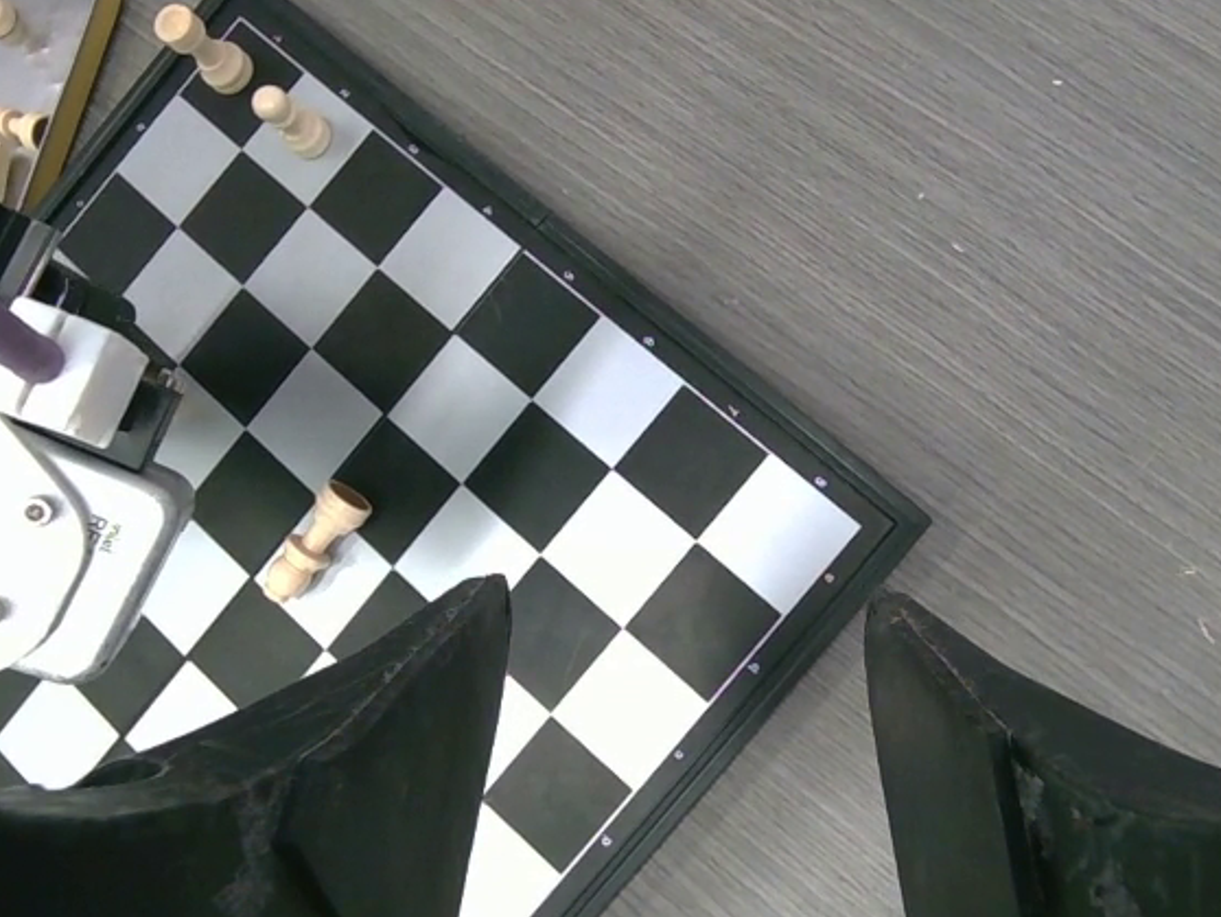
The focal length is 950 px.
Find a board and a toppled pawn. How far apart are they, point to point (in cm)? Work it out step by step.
Board: at (425, 353), depth ~ 31.5 cm
Toppled pawn: at (342, 508), depth ~ 29.9 cm
Difference across the image ~ 5.6 cm
Depth difference = 31.5 - 29.9 = 1.6 cm
Distance = sqrt(difference across the image**2 + depth difference**2) = sqrt(5.6**2 + 1.6**2) = 5.8 cm
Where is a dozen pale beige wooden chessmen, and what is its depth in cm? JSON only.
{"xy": [226, 68], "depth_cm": 32.8}
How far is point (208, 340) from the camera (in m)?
0.327
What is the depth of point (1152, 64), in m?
0.308
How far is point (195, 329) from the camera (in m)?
0.328
